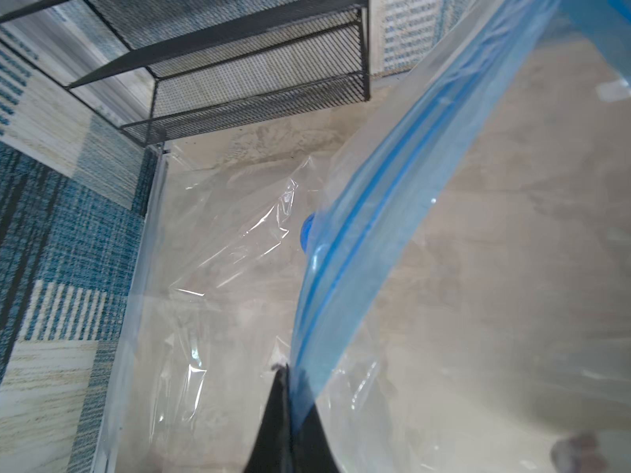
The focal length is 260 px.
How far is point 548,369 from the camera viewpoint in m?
0.263

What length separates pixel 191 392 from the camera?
0.329 m

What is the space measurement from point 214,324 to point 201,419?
0.103 meters

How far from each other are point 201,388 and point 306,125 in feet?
1.231

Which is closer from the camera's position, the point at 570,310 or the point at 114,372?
the point at 570,310

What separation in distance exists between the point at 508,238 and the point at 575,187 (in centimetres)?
8.3

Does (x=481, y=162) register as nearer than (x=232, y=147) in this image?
Yes

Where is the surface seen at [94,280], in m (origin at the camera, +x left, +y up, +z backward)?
(0.342, -0.064, -0.383)

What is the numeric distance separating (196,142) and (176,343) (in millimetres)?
319

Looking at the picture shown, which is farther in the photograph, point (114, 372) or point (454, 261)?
point (114, 372)

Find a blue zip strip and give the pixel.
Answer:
[356,245]

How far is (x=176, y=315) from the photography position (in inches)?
14.43

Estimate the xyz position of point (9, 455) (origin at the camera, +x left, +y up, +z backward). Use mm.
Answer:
(351, -235, -279)

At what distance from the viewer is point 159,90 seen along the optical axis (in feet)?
1.306

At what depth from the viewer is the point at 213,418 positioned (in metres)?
0.314

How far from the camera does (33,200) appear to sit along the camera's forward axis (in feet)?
1.015

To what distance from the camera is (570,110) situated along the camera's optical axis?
0.324m

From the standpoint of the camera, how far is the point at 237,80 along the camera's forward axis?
1.316 feet
